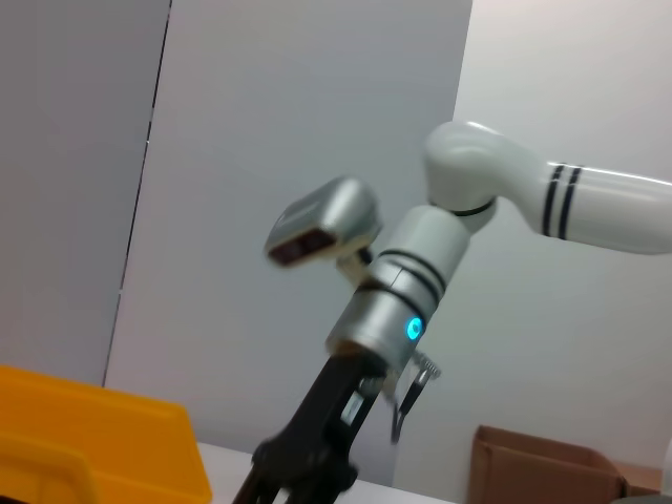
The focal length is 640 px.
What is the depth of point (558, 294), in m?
2.38
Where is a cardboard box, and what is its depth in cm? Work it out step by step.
Location: (547, 466)
Edge pixels: (470, 465), (613, 465)
Size in the image = 613 - 470 = 143 px
Actual size ≈ 53.1 cm
Distance from the camera = focal length * actual size / size in the image = 640 * 53.1 / 143 = 237.7 cm
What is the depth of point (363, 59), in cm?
87.9
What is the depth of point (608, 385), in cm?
248.7
